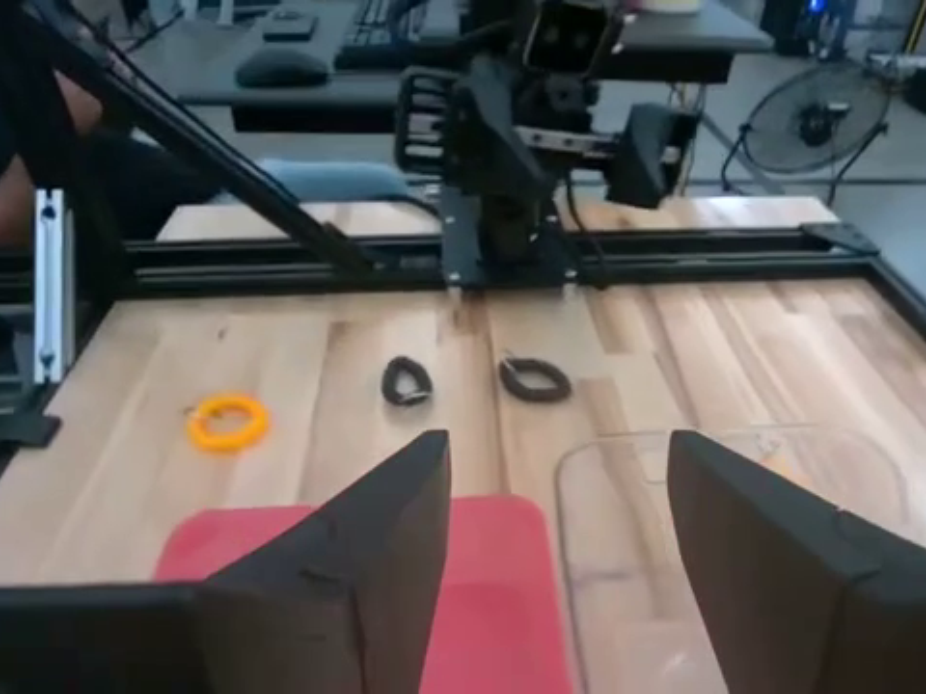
To slide the orange keychain at (222, 403) toward the black keychain at (402, 367), which way do I push it, left or right, from the camera's view?
[1] right [2] left
[1]
After mirroring the image horizontally, which of the two has the smaller x coordinate, the black keychain at (402, 367) or the orange keychain at (222, 403)?
[1] the black keychain [2] the orange keychain
[1]
